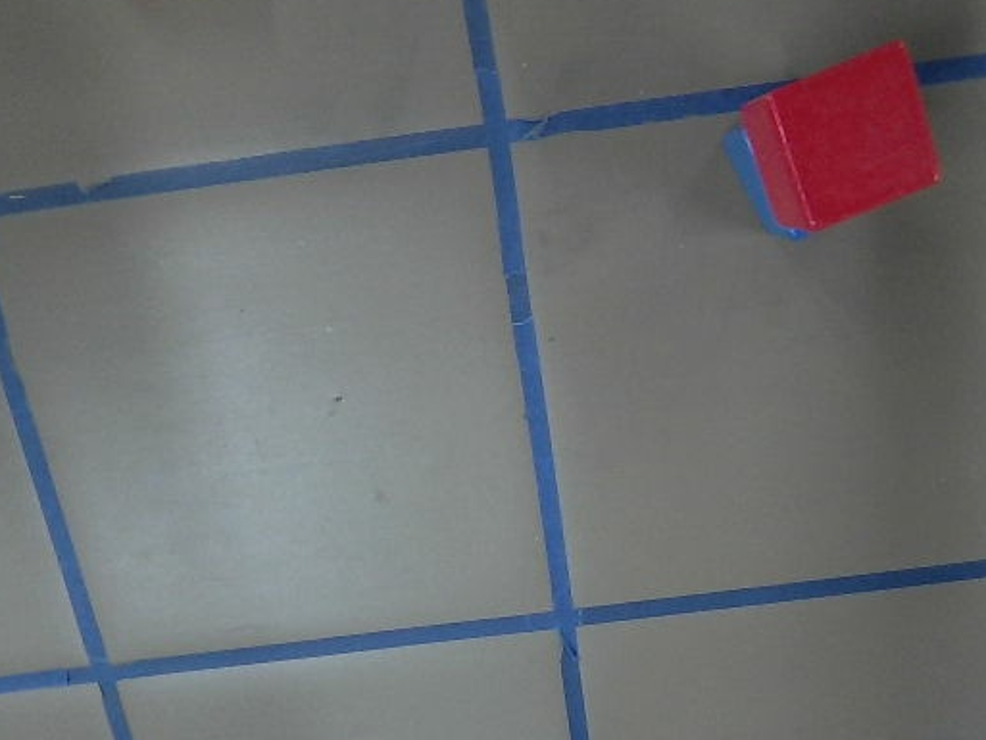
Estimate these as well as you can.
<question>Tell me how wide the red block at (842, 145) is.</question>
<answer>6.1 cm</answer>
